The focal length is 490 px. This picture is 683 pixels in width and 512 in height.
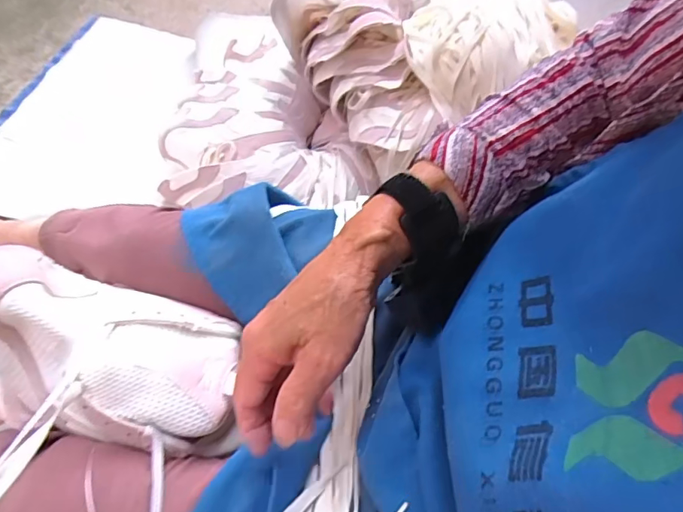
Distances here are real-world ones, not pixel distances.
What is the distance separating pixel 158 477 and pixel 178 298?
5.47 inches

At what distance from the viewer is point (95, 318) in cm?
34.6

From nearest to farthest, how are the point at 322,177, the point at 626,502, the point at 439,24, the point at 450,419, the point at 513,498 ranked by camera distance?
the point at 626,502 → the point at 513,498 → the point at 450,419 → the point at 439,24 → the point at 322,177

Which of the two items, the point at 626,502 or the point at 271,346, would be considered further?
the point at 271,346

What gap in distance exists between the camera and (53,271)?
365 mm

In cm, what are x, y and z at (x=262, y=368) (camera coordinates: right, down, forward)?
(-4.6, 6.5, 28.3)

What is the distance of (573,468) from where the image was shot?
0.204 metres

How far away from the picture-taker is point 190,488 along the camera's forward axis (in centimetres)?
32.2

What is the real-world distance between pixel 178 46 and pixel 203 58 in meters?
0.060

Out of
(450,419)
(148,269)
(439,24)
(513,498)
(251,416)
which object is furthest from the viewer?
(439,24)

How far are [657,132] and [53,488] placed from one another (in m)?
0.405

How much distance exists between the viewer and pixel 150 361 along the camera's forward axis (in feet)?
1.105

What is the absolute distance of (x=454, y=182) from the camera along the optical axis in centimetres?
29.6

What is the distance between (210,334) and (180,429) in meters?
0.070

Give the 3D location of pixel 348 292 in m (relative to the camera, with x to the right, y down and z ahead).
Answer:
(0.004, 0.020, 0.270)

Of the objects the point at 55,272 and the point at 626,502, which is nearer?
the point at 626,502

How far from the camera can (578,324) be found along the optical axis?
0.810 feet

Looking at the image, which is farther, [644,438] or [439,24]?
[439,24]

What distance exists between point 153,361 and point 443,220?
0.217 m

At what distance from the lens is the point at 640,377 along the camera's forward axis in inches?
8.43

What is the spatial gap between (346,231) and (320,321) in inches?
2.22

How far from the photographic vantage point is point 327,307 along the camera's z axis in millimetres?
268

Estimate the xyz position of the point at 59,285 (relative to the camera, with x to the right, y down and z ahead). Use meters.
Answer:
(-0.210, 0.022, 0.360)
